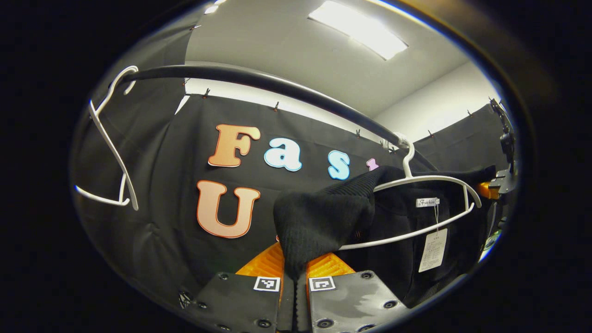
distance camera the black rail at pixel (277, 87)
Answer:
5.2 inches
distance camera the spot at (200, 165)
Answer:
24.9 inches
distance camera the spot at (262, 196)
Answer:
27.1 inches
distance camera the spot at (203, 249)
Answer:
19.3 inches
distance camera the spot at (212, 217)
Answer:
22.2 inches
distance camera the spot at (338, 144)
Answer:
40.6 inches
